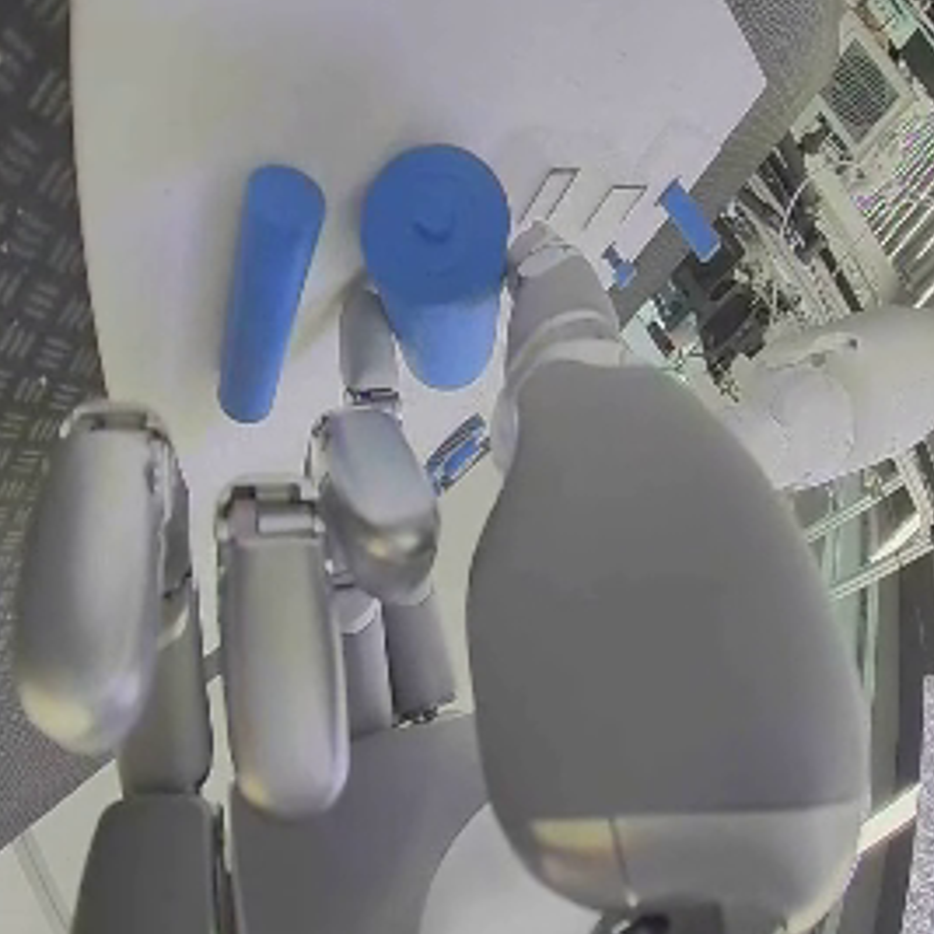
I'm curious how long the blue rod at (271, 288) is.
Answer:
5.2 cm
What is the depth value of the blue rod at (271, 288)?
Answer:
8.5 cm
